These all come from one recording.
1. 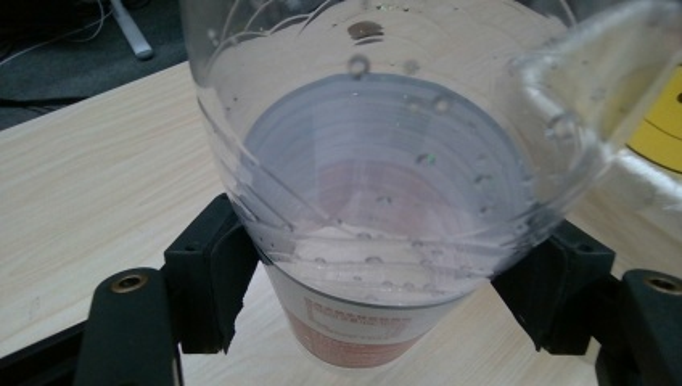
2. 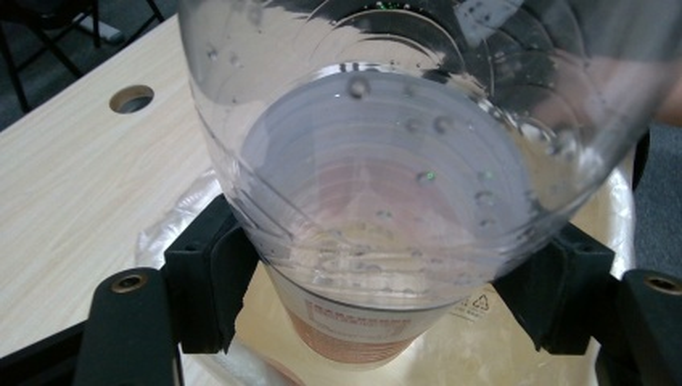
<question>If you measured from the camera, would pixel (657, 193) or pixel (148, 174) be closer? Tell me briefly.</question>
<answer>Pixel (148, 174), it seems.</answer>
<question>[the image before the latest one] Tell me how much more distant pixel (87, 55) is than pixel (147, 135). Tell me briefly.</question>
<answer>It's 1.112 meters deeper.</answer>
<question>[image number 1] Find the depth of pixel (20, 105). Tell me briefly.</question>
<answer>Close to 1.275 meters.</answer>
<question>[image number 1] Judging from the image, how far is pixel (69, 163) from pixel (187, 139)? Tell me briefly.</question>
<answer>It's about 0.108 meters.</answer>
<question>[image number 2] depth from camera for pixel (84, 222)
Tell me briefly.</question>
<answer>Approximately 0.308 meters.</answer>
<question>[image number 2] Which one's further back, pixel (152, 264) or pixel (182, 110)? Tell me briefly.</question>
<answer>I'd go with pixel (182, 110).</answer>
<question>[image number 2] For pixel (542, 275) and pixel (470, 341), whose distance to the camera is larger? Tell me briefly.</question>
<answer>Farther: pixel (470, 341)</answer>
